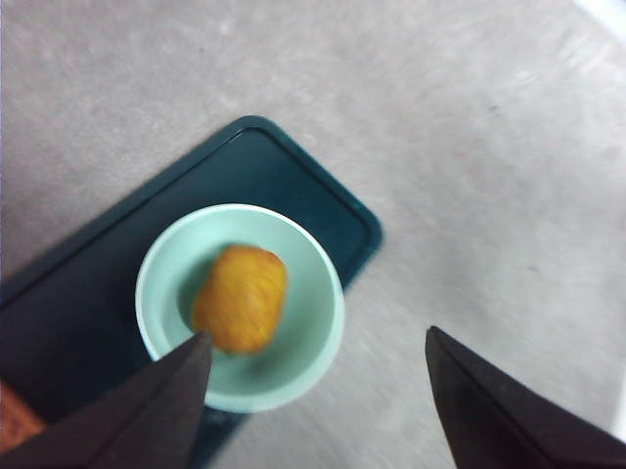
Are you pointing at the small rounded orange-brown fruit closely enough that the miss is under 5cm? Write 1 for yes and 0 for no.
0
